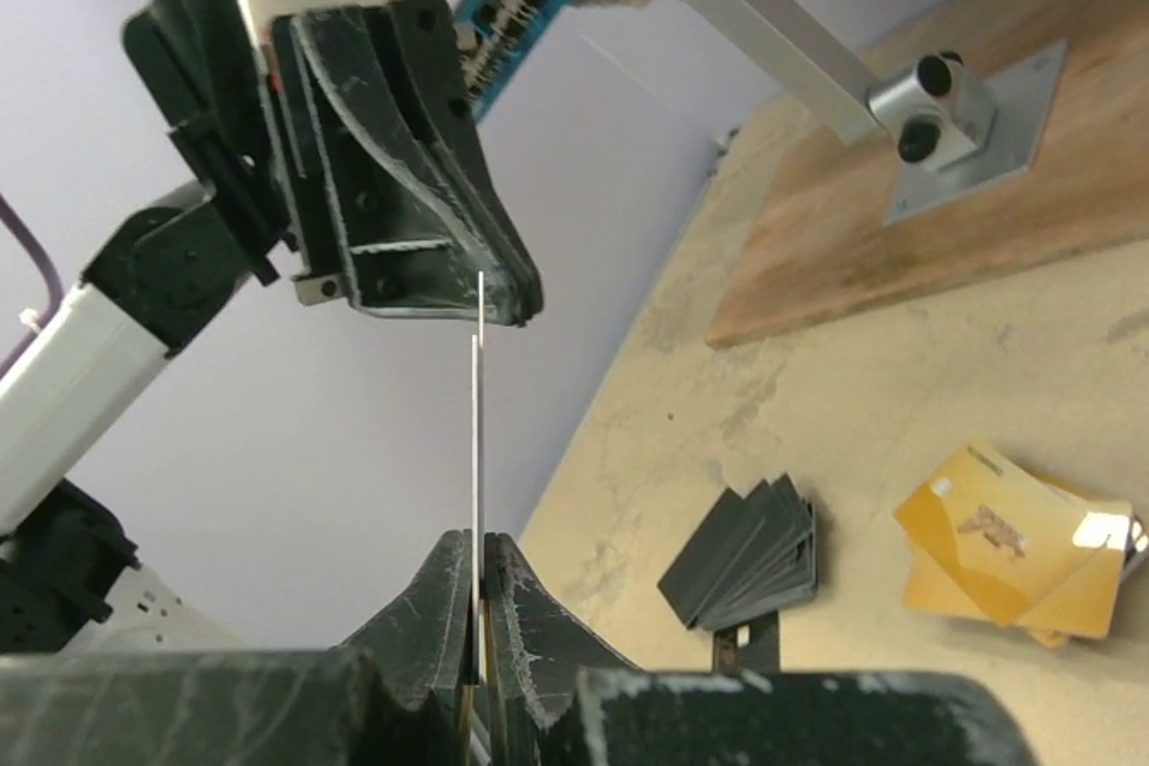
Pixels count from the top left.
### For a 5 inches opening, is the orange-gold VIP card @ (1021, 543) narrow enough? Return a boolean.
True

### Tell me the actual length of the orange-gold VIP card @ (1021, 543). [inches]
Around 3.9 inches.

### In this picture, how far from the camera is the orange-gold VIP card @ (1021, 543)? [inches]
Around 12.1 inches.

